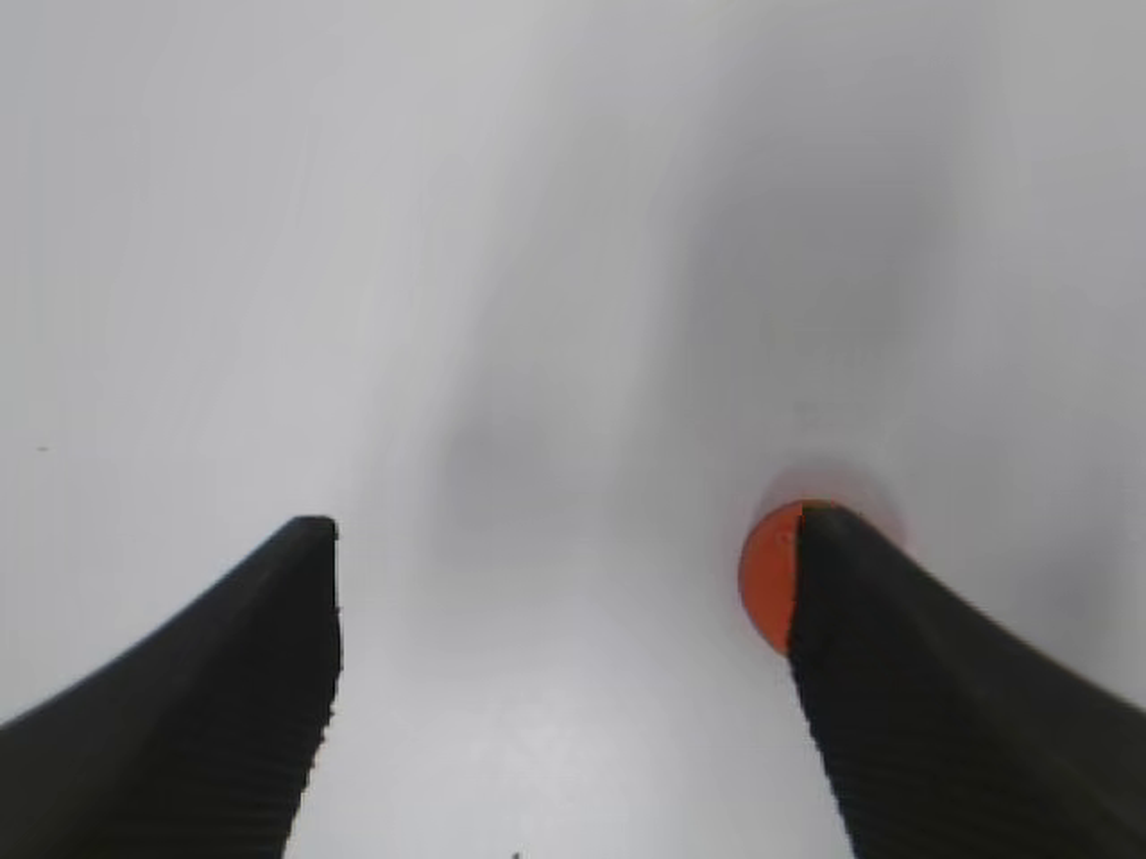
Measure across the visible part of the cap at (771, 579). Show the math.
Physical span ≈ 2.5 cm
Endpoints: (756, 627), (797, 501)
Span in the image = √((797 - 756)² + (627 - 501)²) = 133 px
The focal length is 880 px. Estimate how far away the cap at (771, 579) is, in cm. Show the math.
Distance = focal length · physical span / span in the image = 880 · 2.5 / 133 = 16.5 cm
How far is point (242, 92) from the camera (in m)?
0.18
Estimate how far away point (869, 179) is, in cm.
17.0
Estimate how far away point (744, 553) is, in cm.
17.0
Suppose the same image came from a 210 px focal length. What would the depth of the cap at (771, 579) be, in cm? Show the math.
Distance = focal length · physical span / span in the image = 210 · 2.5 / 133 = 3.9 cm
